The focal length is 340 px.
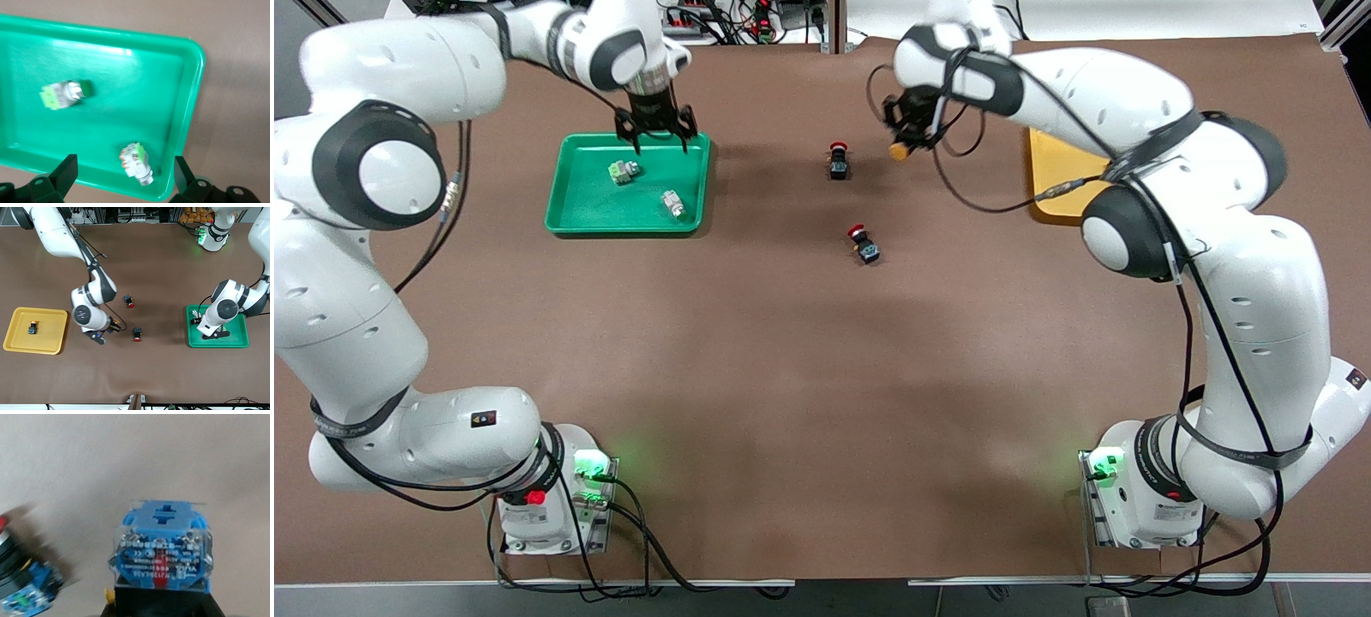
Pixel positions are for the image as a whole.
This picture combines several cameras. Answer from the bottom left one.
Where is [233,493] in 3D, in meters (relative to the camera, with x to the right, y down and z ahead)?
(0.070, -0.015, 0.231)

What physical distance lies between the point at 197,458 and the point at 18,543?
15.6 cm

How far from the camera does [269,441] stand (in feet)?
0.688

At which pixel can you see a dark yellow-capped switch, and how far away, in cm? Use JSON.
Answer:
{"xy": [162, 550], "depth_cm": 11.6}

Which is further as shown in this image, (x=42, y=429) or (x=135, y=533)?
(x=42, y=429)

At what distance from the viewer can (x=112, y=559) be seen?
12.3 cm

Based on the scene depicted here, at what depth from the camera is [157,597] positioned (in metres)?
0.122

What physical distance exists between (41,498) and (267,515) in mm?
169

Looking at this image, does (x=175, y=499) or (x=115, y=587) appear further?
(x=175, y=499)

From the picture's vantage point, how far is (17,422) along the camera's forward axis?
0.244 metres

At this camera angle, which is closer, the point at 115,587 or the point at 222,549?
the point at 115,587

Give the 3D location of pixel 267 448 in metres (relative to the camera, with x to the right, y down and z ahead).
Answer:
(0.089, -0.045, 0.212)

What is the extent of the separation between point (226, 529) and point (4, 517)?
172 mm

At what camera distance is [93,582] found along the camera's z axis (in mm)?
291

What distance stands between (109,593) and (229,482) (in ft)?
0.393

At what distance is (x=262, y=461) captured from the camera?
0.711ft

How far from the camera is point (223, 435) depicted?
215 mm

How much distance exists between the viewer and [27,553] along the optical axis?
292 millimetres
